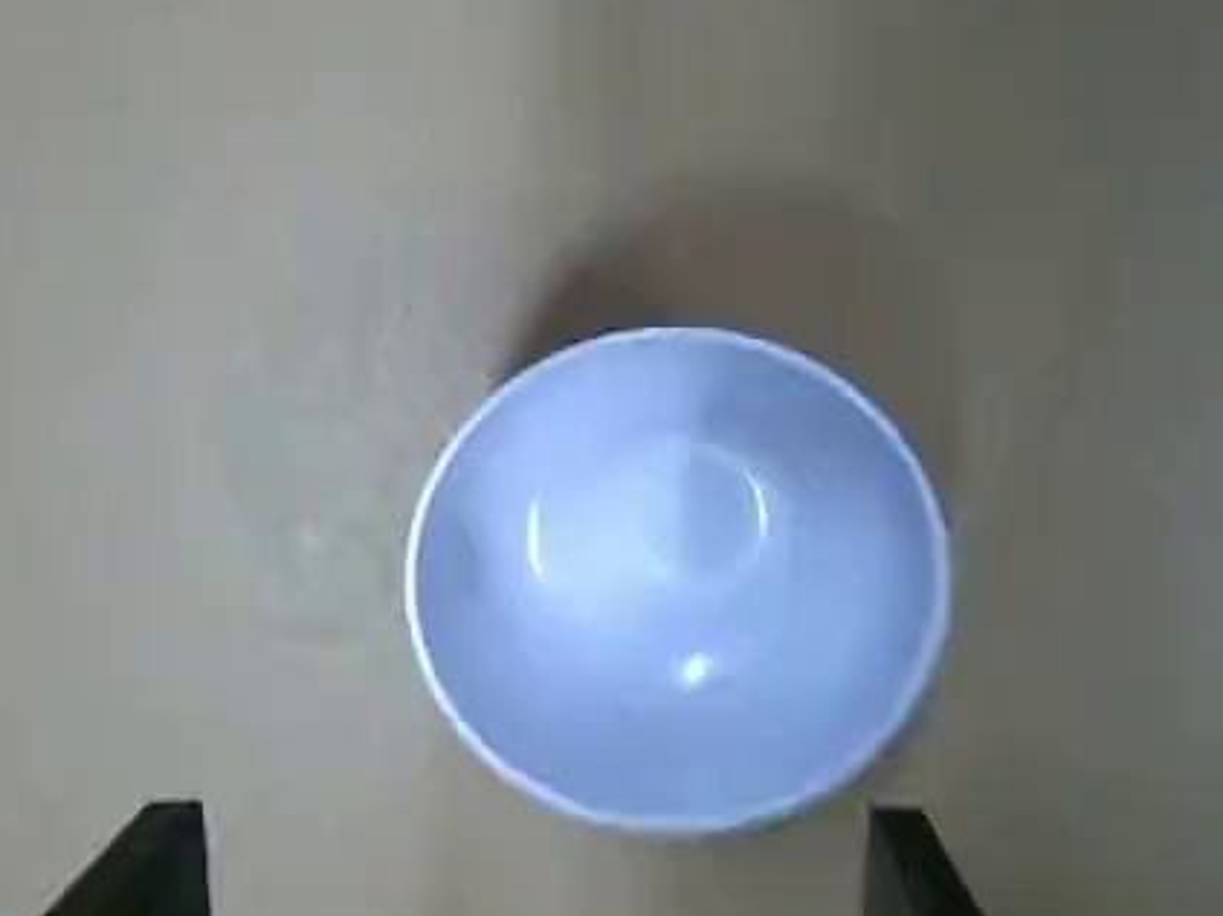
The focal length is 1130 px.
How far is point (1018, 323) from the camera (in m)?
0.314
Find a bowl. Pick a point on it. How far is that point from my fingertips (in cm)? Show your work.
Where the fingertips would meet: at (542, 824), depth ≈ 15.6 cm
Bowl: at (676, 566), depth ≈ 32.7 cm
Forward = object depth − fingertip depth = 32.7 − 15.6 = 17.1 cm
Right of the fingertips ≈ 3.0 cm
Down from the fingertips ≈ -2.0 cm
Total distance = √(forward² + right² + down²) = √(17.1² + 3.0² + (-2.0)²) = 17.5 cm
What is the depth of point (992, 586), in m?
0.335
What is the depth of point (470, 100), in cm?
30.3
